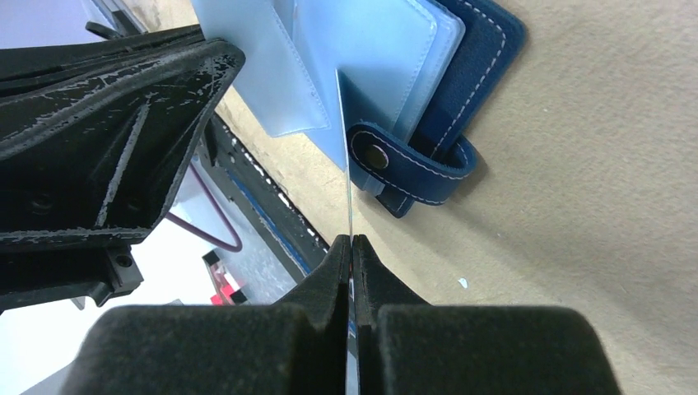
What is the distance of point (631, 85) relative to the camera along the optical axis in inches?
3.11

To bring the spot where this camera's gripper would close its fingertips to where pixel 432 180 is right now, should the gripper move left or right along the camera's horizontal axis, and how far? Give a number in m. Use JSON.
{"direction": "right", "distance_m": 0.027}

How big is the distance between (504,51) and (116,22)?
1.485ft

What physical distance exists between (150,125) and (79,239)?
4.6cm

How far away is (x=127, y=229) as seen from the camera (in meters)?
0.134

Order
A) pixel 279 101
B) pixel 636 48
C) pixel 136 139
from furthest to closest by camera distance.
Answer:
1. pixel 279 101
2. pixel 136 139
3. pixel 636 48

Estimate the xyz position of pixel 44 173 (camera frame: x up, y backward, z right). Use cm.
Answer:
(0.9, -11.0, -9.7)

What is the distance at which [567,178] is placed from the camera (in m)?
0.101

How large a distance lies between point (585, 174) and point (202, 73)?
12.3cm

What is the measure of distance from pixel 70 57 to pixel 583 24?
14.1cm

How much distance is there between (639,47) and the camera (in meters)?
0.075

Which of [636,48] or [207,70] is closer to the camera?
[636,48]

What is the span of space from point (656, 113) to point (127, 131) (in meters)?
0.146

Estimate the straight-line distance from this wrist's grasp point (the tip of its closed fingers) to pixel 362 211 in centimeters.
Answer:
5.5

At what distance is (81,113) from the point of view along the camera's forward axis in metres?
0.101

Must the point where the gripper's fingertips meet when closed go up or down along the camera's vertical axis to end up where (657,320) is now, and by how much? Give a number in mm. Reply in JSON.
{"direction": "down", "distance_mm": 19}

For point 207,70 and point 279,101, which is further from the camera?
point 279,101

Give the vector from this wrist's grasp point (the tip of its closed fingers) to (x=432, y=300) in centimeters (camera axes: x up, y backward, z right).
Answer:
(-3.7, -4.4, 4.3)

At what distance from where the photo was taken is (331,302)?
78 millimetres

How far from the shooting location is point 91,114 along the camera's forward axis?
0.105 m

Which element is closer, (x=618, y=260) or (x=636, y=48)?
(x=636, y=48)

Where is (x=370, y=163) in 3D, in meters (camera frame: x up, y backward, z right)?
(0.014, -0.128, 0.005)

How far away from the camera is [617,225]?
97 mm

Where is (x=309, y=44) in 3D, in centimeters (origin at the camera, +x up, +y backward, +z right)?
(6.2, -13.8, -1.8)

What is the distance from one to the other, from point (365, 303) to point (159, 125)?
0.318 ft

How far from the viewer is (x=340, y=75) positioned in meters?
0.137

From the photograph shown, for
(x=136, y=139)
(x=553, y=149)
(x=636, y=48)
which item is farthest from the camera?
(x=136, y=139)
